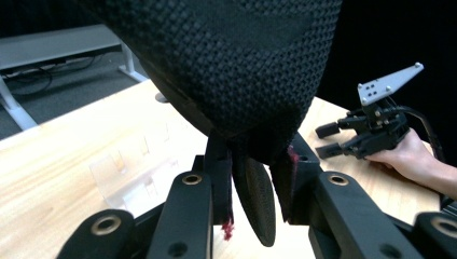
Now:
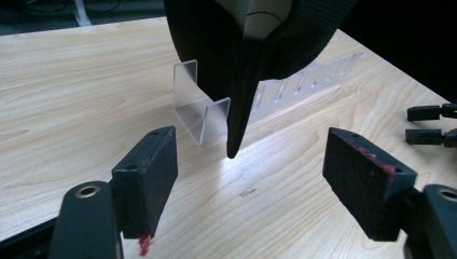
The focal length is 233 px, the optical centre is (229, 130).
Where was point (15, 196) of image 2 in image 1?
out of view
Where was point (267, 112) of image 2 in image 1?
hidden
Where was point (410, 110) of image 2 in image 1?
[317, 130]
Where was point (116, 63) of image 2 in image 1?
[41, 169]
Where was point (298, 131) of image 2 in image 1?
hidden
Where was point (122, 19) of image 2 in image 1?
[57, 96]
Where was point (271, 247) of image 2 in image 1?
out of view
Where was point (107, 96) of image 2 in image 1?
[34, 209]
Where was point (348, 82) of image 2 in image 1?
hidden
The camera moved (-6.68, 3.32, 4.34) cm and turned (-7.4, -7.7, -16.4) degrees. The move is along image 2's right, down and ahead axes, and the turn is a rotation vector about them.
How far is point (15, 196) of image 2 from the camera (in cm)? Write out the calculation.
In image 1: out of view, so can't triangulate
Depth ≈ 19.6 cm
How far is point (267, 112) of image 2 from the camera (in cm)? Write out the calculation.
In image 1: hidden, so can't triangulate
Depth ≈ 31.5 cm
